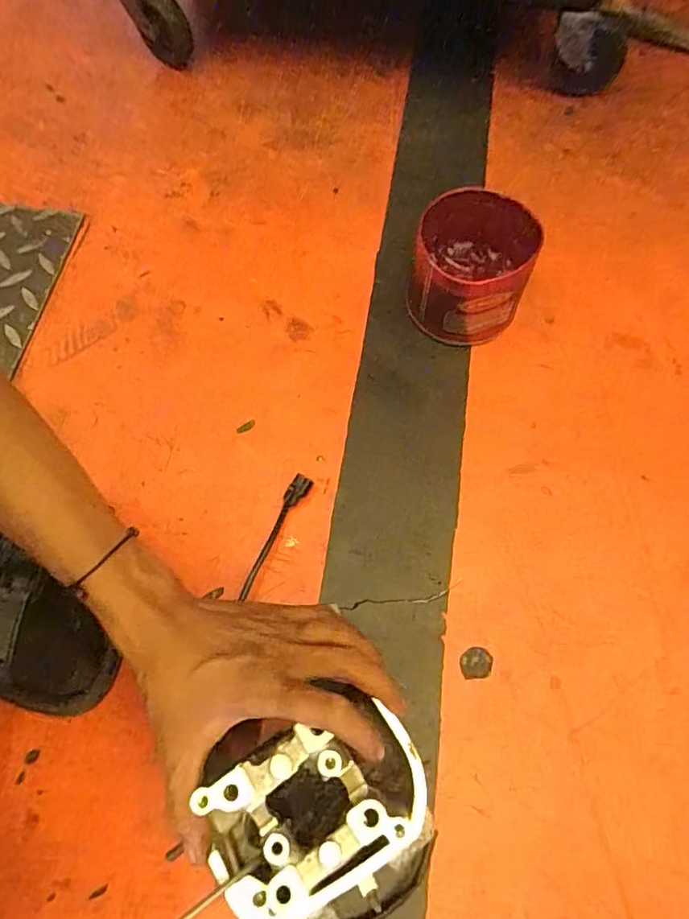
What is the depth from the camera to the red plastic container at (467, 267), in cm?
46.2
